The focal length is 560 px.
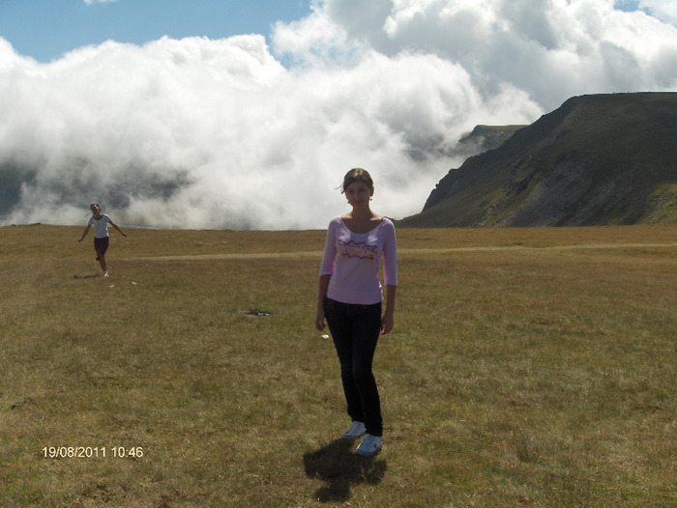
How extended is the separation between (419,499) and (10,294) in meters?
19.0

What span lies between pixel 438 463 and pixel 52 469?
5135mm

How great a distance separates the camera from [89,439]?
8.20 metres

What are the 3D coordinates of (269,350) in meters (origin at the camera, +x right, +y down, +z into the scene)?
(-1.67, 2.32, 13.45)

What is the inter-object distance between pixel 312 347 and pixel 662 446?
25.6 ft

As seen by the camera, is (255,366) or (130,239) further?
(130,239)

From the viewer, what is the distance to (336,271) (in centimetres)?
823

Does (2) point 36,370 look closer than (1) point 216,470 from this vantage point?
No

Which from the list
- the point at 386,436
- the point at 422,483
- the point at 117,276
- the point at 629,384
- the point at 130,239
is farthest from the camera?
the point at 130,239

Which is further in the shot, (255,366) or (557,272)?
(557,272)

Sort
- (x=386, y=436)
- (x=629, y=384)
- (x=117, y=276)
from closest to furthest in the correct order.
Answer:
(x=386, y=436)
(x=629, y=384)
(x=117, y=276)

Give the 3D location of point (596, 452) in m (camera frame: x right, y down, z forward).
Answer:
(3.75, 2.90, 8.11)

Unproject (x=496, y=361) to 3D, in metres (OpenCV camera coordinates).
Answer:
(3.62, 2.47, 12.75)

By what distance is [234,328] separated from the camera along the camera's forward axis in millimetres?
15695

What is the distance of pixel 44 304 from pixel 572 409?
16.2 m

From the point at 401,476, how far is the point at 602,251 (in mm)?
55392

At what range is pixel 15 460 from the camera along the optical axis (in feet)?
24.4

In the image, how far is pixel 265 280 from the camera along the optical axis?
2636 centimetres

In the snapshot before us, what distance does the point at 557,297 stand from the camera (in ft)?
70.9

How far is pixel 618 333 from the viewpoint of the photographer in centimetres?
1553

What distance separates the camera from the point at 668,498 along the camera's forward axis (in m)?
6.86

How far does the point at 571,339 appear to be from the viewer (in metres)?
14.9

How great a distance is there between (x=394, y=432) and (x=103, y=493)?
14.0 ft
